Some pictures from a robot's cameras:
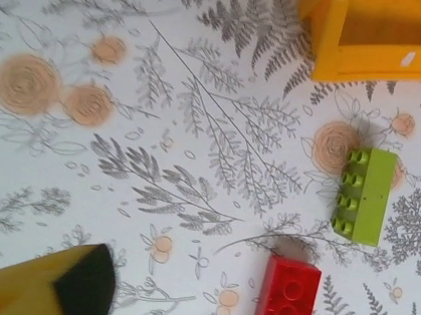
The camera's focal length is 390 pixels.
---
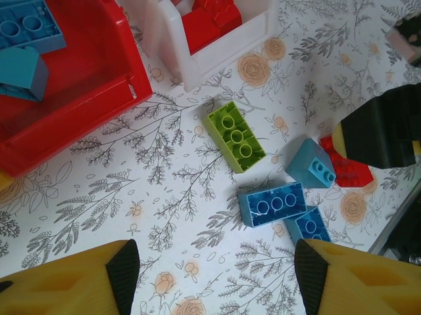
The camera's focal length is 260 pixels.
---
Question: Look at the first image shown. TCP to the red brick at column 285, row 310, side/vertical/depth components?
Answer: 11 millimetres right, 149 millimetres down and 102 millimetres forward.

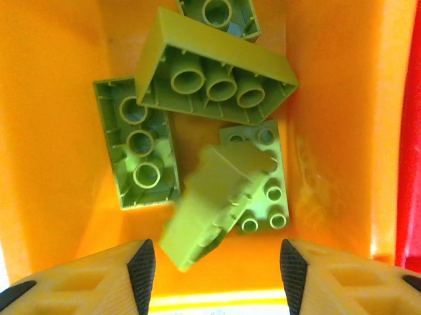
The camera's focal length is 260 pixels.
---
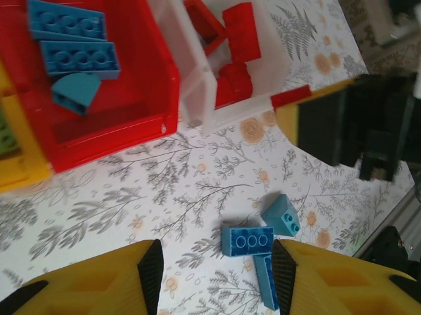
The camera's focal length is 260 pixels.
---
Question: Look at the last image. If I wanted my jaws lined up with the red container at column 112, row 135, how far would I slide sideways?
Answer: 91 millimetres left.

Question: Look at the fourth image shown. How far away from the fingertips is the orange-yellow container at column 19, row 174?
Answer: 183 millimetres.

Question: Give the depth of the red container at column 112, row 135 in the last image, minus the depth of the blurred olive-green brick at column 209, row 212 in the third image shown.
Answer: 119 millimetres.

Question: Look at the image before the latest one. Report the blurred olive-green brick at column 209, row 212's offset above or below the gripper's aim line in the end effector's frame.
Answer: 4 millimetres up.

